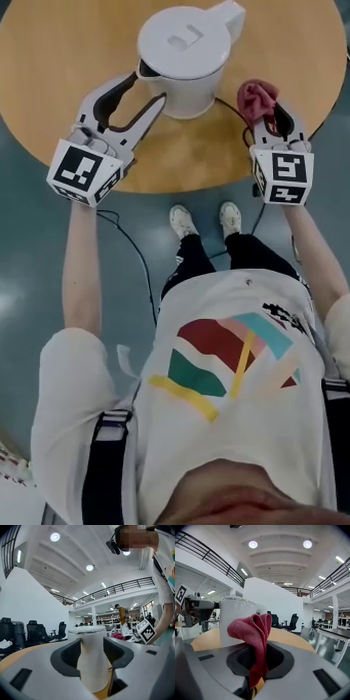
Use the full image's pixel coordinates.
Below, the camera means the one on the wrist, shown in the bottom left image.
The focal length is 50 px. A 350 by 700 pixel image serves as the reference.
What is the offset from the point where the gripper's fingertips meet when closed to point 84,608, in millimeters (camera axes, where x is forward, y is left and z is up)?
(4966, 342, 441)

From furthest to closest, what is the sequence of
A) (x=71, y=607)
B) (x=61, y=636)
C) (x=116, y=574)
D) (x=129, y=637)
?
(x=71, y=607), (x=116, y=574), (x=61, y=636), (x=129, y=637)

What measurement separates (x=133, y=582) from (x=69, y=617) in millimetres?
7663

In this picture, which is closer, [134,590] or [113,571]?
[134,590]

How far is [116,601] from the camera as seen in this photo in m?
3.422

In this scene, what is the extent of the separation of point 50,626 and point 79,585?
5671 mm

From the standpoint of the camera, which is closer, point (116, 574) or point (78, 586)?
point (116, 574)

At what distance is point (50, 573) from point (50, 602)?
445.3 centimetres

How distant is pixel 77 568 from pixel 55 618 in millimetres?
5233

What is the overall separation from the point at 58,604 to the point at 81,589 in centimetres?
404.6

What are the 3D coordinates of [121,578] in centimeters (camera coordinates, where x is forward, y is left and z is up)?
(358.9, -296.3, 307.3)

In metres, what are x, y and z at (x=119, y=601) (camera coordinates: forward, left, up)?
(3.603, -2.556, 0.871)

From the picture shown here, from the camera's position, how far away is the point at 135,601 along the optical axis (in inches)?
140.58

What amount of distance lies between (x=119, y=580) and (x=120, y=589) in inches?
42.92

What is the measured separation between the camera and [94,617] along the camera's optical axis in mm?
4302

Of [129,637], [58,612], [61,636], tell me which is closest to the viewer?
[129,637]

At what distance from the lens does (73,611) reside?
582.9 cm

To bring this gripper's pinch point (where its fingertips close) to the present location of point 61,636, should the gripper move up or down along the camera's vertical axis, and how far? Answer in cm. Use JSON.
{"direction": "down", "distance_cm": 112.9}

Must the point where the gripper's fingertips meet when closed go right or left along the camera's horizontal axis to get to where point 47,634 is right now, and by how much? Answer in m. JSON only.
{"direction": "left", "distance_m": 1.900}

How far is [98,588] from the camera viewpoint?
22.655 ft

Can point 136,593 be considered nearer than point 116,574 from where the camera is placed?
Yes

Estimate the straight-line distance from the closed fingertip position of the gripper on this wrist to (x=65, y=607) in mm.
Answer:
3633

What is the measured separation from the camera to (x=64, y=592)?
7.793 meters

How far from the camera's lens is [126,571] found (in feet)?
10.482

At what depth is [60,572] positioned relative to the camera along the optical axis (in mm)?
4485

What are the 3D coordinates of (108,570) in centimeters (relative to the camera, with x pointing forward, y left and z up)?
(397.5, -200.7, 418.8)

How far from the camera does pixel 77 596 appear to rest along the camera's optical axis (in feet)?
27.703
